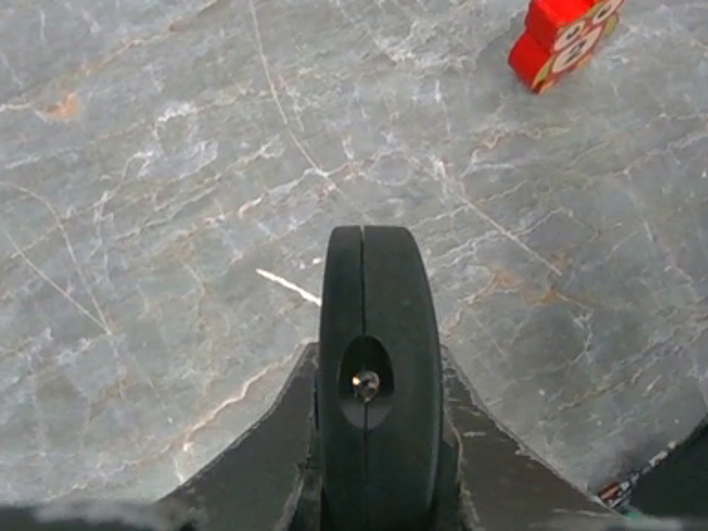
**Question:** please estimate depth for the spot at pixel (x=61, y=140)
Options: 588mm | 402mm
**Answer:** 402mm

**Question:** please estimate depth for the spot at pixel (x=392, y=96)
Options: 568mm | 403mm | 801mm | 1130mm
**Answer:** 403mm

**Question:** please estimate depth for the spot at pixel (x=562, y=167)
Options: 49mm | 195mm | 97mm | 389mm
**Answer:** 389mm

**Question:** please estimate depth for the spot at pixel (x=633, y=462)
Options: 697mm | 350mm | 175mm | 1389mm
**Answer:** 350mm

